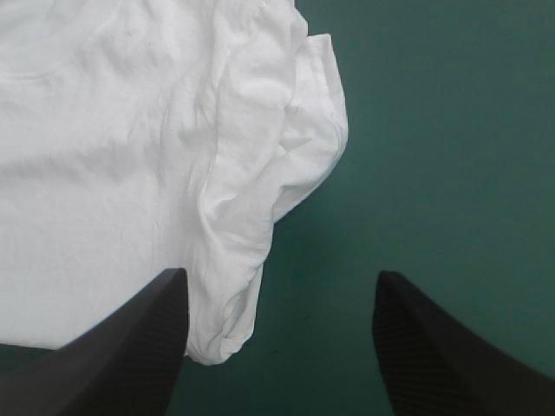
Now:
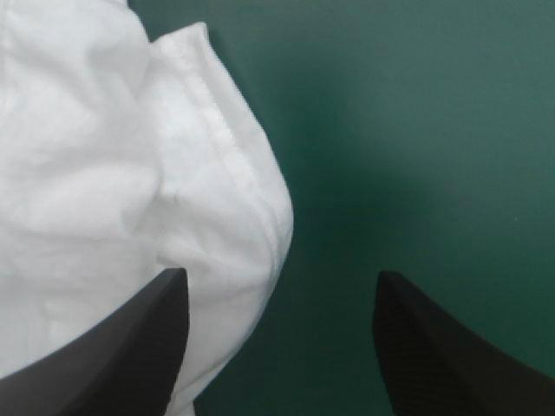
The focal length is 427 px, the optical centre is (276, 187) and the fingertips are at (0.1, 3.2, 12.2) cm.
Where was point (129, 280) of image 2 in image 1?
[274, 133]
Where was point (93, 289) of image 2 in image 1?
[252, 135]
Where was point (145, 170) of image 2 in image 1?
[288, 89]
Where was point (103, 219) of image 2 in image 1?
[270, 100]
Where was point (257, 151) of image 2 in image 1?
[338, 100]
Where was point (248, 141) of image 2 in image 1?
[335, 94]
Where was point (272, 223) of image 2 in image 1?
[340, 131]
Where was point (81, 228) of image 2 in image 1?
[259, 101]
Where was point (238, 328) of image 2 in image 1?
[318, 171]
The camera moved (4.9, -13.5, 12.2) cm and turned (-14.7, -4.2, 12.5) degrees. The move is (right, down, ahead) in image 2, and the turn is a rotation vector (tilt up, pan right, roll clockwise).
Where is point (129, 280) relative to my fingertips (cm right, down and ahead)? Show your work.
In image 1: (274, 133)
Lens distortion: small
Without the rotation = (274, 133) rotated by (14.7, 4.2, -12.5) degrees = (281, 14)
Disparity in y = 14 − 280 = -266 px
Pixels from centre = 14 − 187 = -173 px
Depth = (focal length × move down − pixels from centre × move ahead) / disparity = (427 × (-13.5) − (-173) × 12.2) / (-266) = (-5764.5 − (-2110.6)) / (-266) = -3653.9 / (-266) = 13.7 cm
Right of the camera = (x − centre x) × depth / focal length = (129 − 276) × 13.7 / 427 = -4.7 cm
Down from the camera = (y − centre y) × depth / focal length = (280 − 187) × 13.7 / 427 = 3.0 cm
From the fingertips = (right, down, depth) − fingertips = (-4.7, 3.0, 13.7) − (0.1, 3.2, 12.2) = (-4.8, -0.2, 1.5) cm
Between the fingers? maybe
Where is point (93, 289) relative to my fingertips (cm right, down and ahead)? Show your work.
In image 1: (252, 135)
Lens distortion: small
Without the rotation = (252, 135) rotated by (14.7, 4.2, -12.5) degrees = (259, 22)
Disparity in y = 22 − 289 = -267 px
Pixels from centre = 22 − 187 = -165 px
Depth = (focal length × move down − pixels from centre × move ahead) / disparity = (427 × (-13.5) − (-165) × 12.2) / (-267) = (-5764.5 − (-2013)) / (-267) = -3751.5 / (-267) = 14.1 cm
Right of the camera = (x − centre x) × depth / focal length = (93 − 276) × 14.1 / 427 = -6.0 cm
Down from the camera = (y − centre y) × depth / focal length = (289 − 187) × 14.1 / 427 = 3.4 cm
From the fingertips = (right, down, depth) − fingertips = (-6.0, 3.4, 14.1) − (0.1, 3.2, 12.2) = (-6.1, 0.2, 1.9) cm
Between the fingers? no
